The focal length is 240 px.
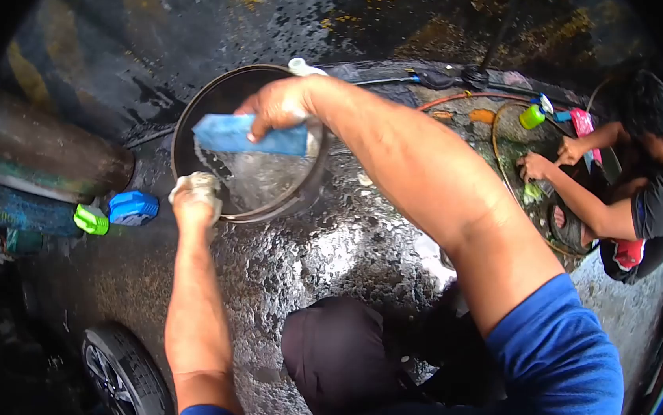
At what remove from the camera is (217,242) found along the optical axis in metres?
0.761

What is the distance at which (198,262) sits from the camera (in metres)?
0.313

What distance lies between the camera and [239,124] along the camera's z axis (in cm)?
31.6

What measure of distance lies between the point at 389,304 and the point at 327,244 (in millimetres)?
260

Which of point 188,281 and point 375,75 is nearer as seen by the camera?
point 188,281

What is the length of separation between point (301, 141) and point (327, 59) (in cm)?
59.7

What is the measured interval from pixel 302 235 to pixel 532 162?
2.559 ft

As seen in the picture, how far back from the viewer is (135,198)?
2.261 feet

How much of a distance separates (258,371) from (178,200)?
0.652m

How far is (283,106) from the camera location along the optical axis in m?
0.256

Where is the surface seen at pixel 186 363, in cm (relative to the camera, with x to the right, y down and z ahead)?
(-19.4, 20.2, 22.9)

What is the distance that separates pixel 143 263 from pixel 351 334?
3.109 ft

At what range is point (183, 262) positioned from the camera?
0.300 m

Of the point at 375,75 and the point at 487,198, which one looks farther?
the point at 375,75

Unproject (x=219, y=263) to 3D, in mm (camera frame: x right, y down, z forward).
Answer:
(-378, 182, 739)

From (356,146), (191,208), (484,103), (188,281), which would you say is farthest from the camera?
(484,103)

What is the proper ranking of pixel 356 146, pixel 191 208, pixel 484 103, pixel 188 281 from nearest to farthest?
1. pixel 356 146
2. pixel 188 281
3. pixel 191 208
4. pixel 484 103

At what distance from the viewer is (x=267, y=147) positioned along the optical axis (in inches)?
13.15

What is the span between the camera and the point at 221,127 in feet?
1.046

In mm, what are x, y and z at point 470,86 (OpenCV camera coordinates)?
(534, -484, 749)

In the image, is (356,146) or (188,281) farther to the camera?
(188,281)

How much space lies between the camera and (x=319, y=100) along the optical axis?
25.0 cm

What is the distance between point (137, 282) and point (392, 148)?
44.70 inches
